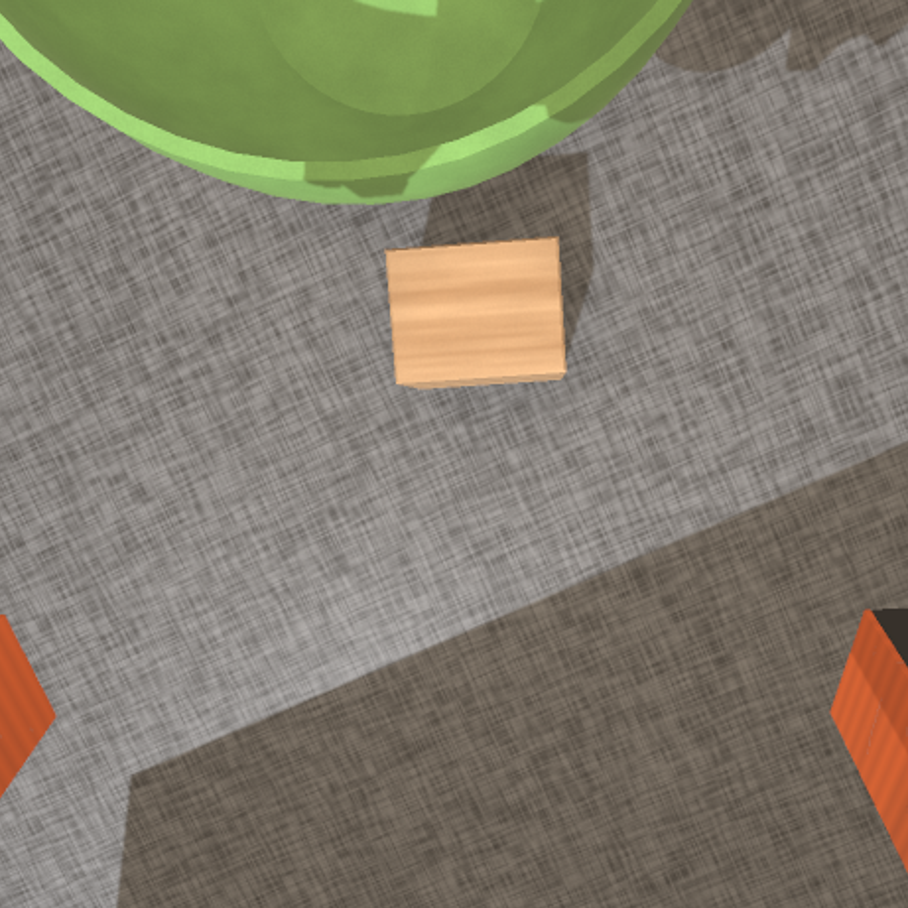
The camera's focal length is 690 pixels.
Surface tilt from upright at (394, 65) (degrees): 90°
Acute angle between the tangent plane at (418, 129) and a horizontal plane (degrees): 41°
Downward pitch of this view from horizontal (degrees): 83°
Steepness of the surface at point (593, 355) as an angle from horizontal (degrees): 0°
